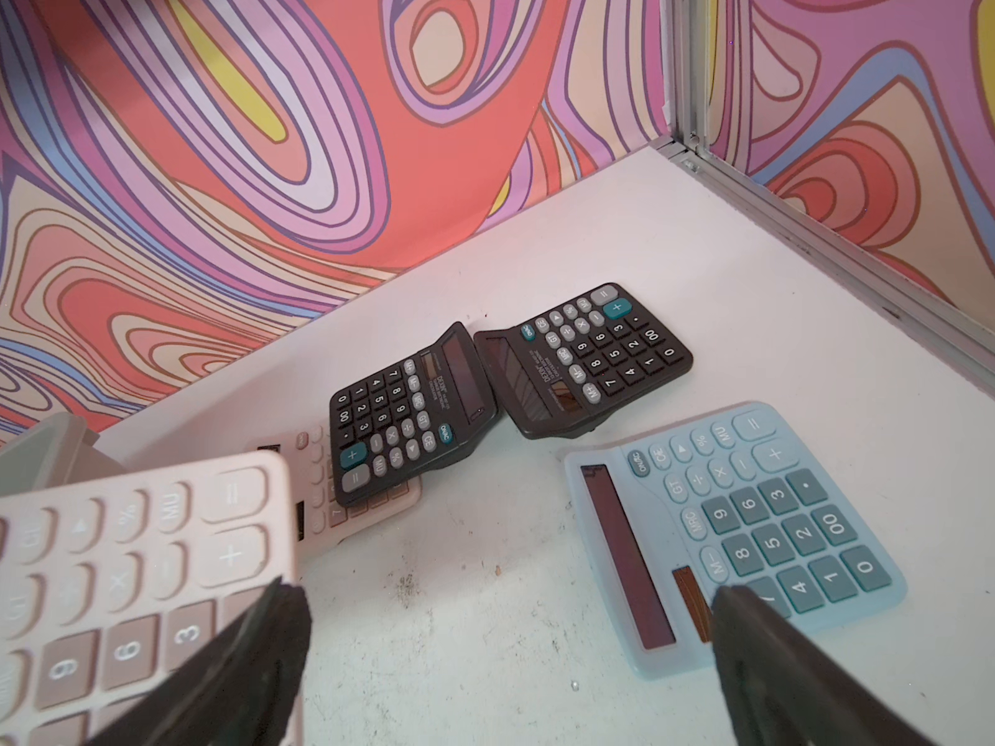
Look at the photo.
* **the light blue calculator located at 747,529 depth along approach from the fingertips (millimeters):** 114
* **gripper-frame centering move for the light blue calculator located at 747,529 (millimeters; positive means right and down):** (130, 93)
